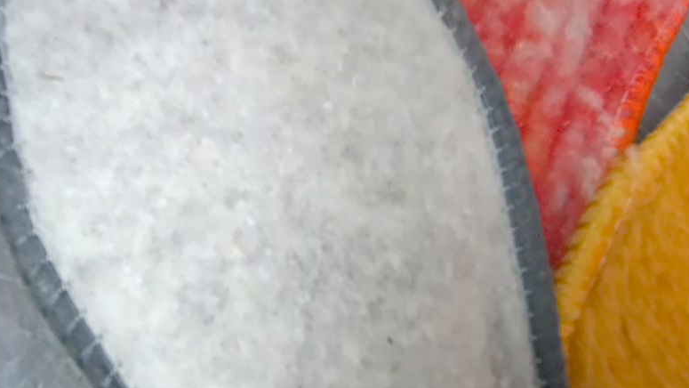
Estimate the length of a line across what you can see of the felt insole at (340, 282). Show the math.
Actual span ~ 7.9 cm
Edges: (69, 346), (539, 236)
Apparent span = sqrt((539 - 69)**2 + (346 - 236)**2) = 483 px
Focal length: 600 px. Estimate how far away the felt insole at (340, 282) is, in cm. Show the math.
Depth = focal length * actual span / apparent span = 600 * 7.9 / 483 = 9.8 cm
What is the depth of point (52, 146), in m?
0.091
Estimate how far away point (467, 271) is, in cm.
10.0
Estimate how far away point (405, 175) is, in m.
0.101
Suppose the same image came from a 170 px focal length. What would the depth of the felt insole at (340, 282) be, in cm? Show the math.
Depth = focal length * actual span / apparent span = 170 * 7.9 / 483 = 2.8 cm
